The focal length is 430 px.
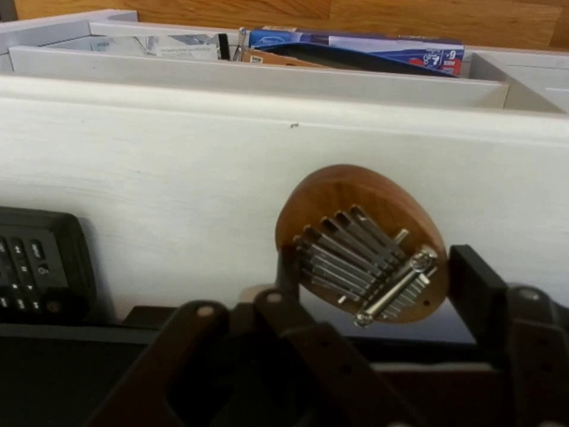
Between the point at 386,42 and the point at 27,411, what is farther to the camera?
the point at 386,42

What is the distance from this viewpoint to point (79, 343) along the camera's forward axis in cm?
20.6

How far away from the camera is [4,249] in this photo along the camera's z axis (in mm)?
196

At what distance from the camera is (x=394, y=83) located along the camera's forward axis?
1.476 ft

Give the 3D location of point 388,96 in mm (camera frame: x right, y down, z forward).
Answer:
(110, -124, 458)

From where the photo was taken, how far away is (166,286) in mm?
226

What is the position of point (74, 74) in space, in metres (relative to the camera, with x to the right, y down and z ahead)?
(-0.239, -0.159, 0.506)

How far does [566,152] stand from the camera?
0.160m

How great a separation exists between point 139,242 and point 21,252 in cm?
5.0

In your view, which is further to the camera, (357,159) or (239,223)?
(239,223)

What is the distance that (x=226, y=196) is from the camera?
7.63 inches

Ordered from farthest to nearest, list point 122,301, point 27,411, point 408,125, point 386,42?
1. point 386,42
2. point 122,301
3. point 27,411
4. point 408,125

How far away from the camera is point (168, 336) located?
0.105 metres

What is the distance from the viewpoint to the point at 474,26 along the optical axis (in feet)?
2.269

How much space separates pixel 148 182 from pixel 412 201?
0.378ft

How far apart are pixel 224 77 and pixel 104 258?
0.308 m

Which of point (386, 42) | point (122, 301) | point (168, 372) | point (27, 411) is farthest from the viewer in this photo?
point (386, 42)

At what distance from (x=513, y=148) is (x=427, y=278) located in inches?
2.38

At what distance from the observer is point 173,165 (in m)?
0.190

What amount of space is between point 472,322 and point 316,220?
2.49 inches

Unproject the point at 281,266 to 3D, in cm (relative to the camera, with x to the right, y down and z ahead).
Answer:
(-0.1, 1.8, 14.6)

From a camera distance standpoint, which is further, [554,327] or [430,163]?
[430,163]

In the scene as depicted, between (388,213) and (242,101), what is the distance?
73 mm
